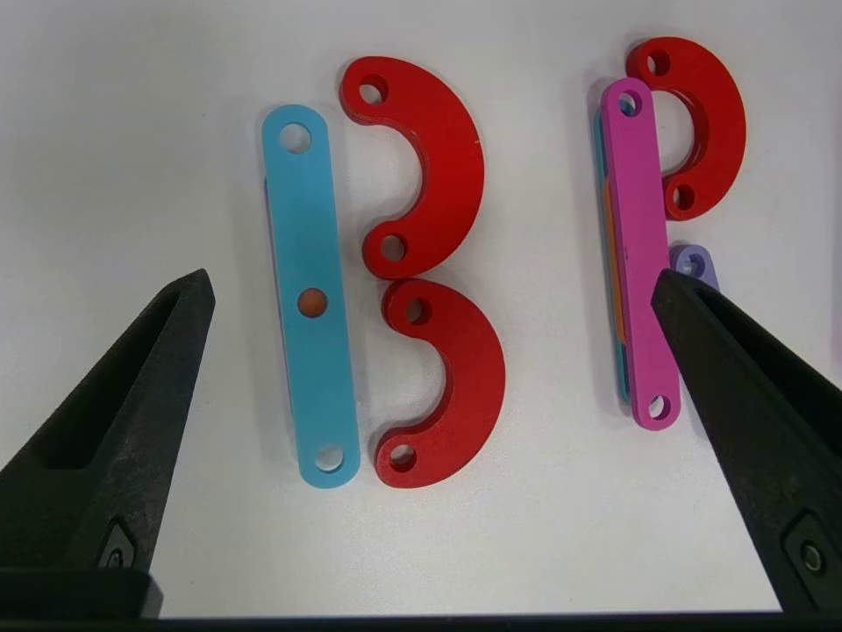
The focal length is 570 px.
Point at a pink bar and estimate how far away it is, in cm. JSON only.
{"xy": [627, 128], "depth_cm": 20.2}
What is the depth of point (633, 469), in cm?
22.6
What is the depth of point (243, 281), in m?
0.182
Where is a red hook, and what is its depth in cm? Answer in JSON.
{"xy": [417, 108], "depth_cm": 18.6}
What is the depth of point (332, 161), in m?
0.187
